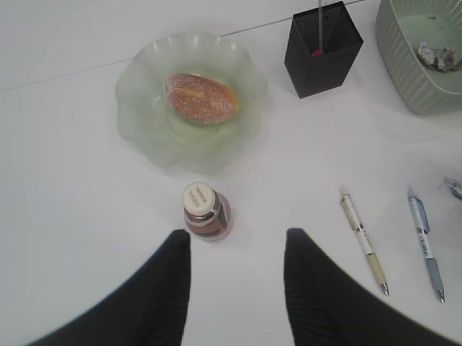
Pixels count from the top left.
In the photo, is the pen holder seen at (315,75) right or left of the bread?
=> right
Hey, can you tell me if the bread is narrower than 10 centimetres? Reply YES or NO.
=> YES
